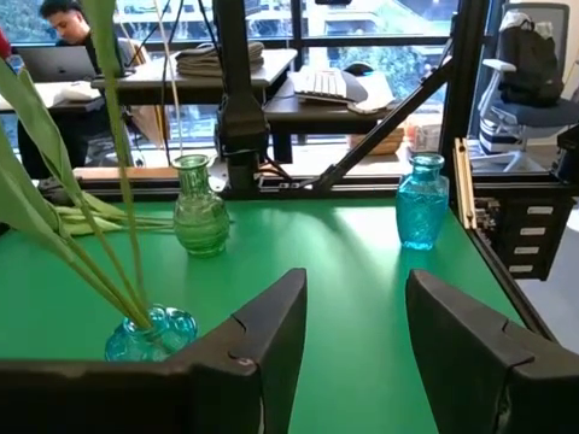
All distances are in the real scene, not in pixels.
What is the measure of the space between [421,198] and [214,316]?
0.294m

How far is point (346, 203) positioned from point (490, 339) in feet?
2.077

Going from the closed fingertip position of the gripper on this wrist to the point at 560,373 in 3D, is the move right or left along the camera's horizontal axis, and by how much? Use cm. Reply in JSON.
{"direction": "right", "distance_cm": 2.0}

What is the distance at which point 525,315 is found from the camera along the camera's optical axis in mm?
418

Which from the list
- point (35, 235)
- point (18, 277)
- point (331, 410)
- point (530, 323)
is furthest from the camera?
point (18, 277)

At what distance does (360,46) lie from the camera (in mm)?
3150

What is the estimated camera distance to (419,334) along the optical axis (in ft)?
0.309

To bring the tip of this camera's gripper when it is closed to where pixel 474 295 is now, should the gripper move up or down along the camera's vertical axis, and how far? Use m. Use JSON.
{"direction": "down", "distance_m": 0.076}

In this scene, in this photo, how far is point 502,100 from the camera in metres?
2.569

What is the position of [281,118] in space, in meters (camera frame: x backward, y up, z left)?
(-1.016, 0.253, 0.018)

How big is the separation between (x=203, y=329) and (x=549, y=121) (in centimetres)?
290.7

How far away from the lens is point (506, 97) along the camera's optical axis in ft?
8.346

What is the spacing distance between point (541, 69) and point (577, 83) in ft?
1.914

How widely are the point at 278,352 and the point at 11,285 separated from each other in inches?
23.08

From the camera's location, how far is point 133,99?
1056 millimetres

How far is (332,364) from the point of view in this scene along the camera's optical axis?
1.253 ft

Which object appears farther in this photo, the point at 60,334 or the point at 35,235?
the point at 60,334

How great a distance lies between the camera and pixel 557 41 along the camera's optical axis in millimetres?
2673

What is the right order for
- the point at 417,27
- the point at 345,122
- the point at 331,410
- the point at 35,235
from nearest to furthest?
1. the point at 35,235
2. the point at 331,410
3. the point at 345,122
4. the point at 417,27

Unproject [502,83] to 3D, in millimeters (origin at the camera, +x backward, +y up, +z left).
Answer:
(-2505, 891, -1424)

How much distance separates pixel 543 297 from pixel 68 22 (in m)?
2.581

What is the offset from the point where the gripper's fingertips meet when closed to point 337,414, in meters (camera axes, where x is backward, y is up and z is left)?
(-0.226, -0.151, -0.023)

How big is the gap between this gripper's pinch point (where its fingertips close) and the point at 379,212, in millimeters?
562

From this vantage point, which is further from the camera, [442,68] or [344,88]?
[344,88]

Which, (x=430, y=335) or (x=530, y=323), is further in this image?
(x=530, y=323)

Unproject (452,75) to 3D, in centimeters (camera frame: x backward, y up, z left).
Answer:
(-58.7, 21.9, -25.3)

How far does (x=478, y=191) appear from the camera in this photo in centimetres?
68.1
